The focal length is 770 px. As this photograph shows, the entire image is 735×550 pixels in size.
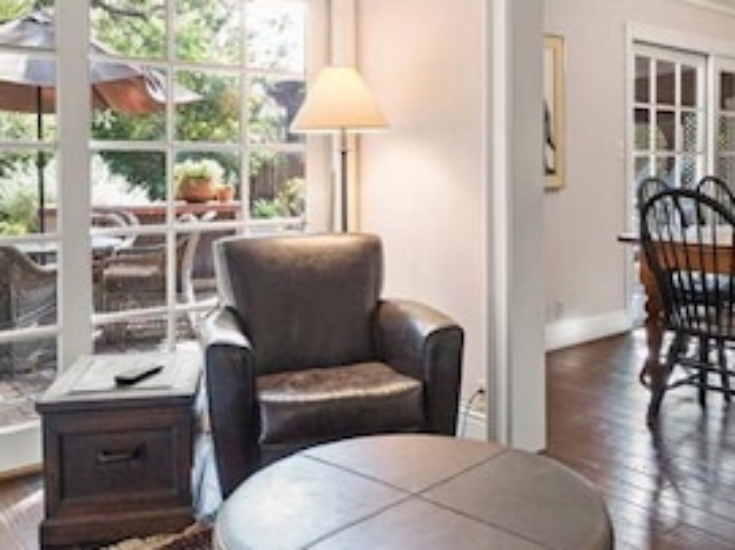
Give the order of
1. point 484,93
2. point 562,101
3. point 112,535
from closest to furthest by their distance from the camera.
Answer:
1. point 112,535
2. point 484,93
3. point 562,101

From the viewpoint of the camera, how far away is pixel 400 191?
347cm

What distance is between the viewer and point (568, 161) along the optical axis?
4772 millimetres

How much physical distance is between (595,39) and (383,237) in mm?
2273

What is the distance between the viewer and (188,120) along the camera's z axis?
3303 mm

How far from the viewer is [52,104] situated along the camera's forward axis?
9.62 ft

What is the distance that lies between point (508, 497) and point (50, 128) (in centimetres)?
221

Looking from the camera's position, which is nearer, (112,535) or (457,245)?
(112,535)

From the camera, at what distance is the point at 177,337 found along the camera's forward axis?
343 centimetres

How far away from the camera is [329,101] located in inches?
121

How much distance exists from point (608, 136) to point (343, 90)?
257cm

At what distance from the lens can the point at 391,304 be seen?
2.98 meters

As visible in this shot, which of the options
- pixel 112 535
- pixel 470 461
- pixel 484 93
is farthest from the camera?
pixel 484 93

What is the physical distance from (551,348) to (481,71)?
232cm

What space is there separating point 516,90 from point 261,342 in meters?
1.34

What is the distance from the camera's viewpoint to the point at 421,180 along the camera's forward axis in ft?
11.0

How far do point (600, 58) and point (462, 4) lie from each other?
216cm

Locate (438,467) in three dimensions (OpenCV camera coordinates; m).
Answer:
(0.17, 0.43, 1.85)

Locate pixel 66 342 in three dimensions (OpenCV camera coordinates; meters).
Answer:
(-1.15, 0.24, 3.10)

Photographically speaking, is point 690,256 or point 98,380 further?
point 690,256

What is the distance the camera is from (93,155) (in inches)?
121

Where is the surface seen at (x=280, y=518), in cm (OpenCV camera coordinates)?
(-17, 47, 163)

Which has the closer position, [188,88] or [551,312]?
[188,88]
